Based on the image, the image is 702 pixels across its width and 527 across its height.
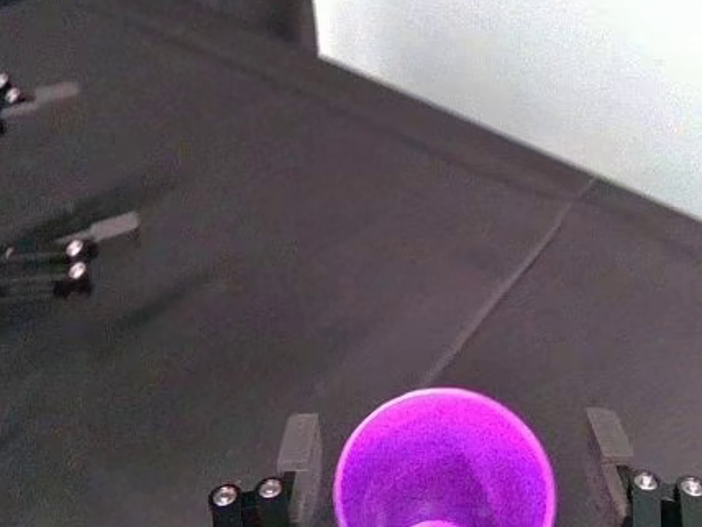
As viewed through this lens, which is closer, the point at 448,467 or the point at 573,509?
the point at 448,467

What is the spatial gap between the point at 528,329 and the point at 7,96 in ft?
0.92

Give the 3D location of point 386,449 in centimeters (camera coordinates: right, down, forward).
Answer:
(1.3, 6.6, 23.6)

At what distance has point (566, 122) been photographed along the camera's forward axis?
29.00 inches

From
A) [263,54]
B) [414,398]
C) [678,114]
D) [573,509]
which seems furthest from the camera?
[678,114]

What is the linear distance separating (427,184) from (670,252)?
0.16 meters

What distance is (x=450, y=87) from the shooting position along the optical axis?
836 millimetres

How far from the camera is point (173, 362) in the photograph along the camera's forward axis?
1.162 ft

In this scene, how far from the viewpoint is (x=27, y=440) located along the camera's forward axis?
0.33 m

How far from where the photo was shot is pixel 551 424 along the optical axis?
314 mm

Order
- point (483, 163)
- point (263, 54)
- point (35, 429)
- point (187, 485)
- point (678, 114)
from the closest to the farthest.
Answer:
point (187, 485) < point (35, 429) < point (483, 163) < point (263, 54) < point (678, 114)

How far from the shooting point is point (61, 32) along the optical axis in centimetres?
62.0

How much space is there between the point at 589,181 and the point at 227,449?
11.42 inches

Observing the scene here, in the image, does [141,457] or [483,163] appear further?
[483,163]

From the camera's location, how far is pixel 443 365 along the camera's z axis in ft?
1.12

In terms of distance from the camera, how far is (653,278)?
0.37 m

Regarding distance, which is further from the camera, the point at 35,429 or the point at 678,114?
the point at 678,114

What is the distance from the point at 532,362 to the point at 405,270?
3.69 inches

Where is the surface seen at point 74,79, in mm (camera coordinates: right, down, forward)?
(-232, -156, 557)

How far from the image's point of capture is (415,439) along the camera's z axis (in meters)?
0.24

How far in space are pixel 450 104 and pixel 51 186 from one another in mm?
542

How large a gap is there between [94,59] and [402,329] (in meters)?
0.40

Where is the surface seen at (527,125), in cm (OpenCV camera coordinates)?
(22.0, -17.2, 78.2)
